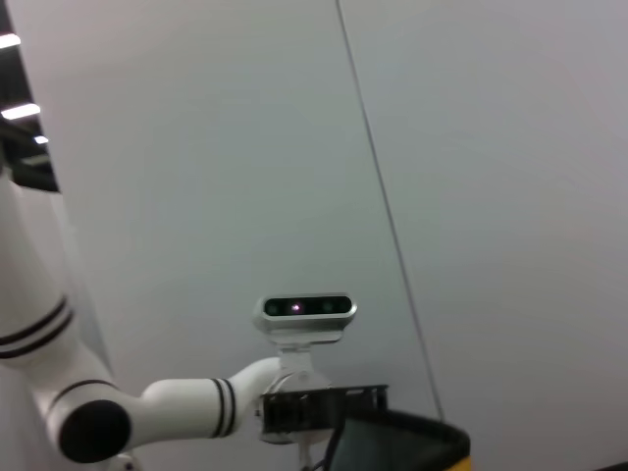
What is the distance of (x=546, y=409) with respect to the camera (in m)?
0.84

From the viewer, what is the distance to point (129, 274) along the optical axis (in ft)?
2.61

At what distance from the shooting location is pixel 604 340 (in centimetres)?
85.6

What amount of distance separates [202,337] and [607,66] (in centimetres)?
70.5

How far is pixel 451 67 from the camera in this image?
84.9cm

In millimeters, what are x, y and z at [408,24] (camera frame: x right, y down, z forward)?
(123, -299, 839)

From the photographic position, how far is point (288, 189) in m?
0.82

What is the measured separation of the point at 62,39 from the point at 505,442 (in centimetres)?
80.5

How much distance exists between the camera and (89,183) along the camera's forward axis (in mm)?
786

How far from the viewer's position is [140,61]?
79.0 cm

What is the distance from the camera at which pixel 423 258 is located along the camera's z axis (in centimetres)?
83.9

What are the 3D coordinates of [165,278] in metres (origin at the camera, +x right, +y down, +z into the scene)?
(-0.209, 0.055, 0.800)

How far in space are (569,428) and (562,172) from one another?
364mm

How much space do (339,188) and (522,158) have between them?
271 millimetres

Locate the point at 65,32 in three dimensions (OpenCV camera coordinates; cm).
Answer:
(-33.0, -26.4, 77.6)

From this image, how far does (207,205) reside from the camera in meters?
0.81

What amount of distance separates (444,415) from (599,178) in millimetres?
412

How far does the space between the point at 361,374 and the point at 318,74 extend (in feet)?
1.38
